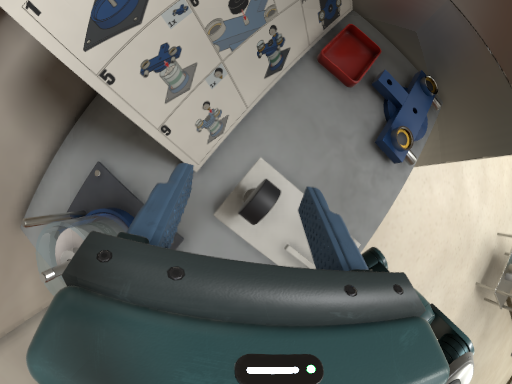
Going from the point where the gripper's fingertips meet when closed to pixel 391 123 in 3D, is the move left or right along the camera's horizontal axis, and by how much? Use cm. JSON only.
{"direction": "right", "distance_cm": 21.6}

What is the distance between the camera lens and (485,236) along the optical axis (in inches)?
53.55

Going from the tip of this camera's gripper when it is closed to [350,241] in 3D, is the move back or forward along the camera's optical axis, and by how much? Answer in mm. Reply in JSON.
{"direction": "back", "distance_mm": 45}

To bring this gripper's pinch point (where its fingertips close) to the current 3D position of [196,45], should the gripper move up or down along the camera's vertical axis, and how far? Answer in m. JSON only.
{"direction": "up", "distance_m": 0.138}

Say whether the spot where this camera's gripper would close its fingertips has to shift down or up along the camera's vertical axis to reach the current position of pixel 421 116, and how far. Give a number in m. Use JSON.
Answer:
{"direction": "up", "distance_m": 0.127}

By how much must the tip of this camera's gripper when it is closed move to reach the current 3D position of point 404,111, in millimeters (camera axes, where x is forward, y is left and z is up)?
(165, -246, 129)

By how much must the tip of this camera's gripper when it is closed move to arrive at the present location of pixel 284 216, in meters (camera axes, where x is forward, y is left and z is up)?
(0.167, -0.044, -0.036)

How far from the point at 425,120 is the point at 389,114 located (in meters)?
0.092

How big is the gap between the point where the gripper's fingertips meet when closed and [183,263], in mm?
97

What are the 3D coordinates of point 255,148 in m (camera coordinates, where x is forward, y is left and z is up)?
(0.319, 0.001, 0.059)

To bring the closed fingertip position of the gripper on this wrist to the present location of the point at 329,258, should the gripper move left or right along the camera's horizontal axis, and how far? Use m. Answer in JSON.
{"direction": "right", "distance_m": 0.039}

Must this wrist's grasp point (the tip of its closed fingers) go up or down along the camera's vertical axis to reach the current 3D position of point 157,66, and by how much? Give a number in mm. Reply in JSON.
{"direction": "up", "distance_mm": 109}

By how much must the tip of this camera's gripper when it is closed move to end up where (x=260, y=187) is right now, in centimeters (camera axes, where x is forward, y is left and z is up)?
(8.9, -0.9, 0.2)

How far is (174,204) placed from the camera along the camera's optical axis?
4.06 inches

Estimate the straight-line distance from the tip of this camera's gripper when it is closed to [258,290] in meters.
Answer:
0.099

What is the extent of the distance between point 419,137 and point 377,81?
0.125 metres

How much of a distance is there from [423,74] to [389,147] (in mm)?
189

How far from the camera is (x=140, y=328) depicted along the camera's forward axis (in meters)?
0.040

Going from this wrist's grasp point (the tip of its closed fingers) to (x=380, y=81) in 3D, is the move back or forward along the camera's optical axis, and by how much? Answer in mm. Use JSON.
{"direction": "forward", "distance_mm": 160}

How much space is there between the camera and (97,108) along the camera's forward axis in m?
0.290
